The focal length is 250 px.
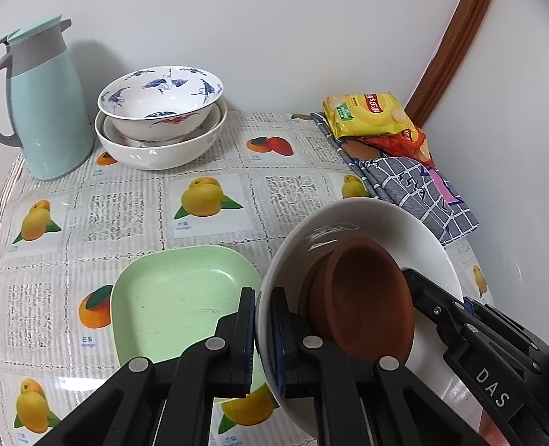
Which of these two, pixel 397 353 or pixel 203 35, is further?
pixel 203 35

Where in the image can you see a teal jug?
(43,104)

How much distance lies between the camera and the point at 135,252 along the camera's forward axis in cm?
24.2

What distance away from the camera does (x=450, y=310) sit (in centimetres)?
10.1

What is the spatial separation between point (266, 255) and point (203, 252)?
0.279 ft

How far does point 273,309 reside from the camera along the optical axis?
0.092 meters

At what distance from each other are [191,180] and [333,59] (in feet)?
1.301

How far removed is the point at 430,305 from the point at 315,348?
0.086 m

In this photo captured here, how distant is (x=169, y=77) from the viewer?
1.091ft

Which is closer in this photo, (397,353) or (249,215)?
(397,353)

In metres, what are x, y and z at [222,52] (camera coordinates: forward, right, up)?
(0.355, -0.087, 0.303)

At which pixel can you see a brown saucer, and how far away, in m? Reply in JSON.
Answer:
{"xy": [366, 294], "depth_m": 0.124}

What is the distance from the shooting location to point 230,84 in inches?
16.43

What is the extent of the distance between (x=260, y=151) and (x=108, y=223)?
257mm

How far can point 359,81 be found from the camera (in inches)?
19.77

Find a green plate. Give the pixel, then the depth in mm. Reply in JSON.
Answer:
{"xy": [181, 297], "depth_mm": 218}

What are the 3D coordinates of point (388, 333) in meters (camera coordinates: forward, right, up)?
(0.112, 0.061, -0.057)

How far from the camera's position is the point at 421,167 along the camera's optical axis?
1.427 feet

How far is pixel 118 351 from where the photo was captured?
15.4cm
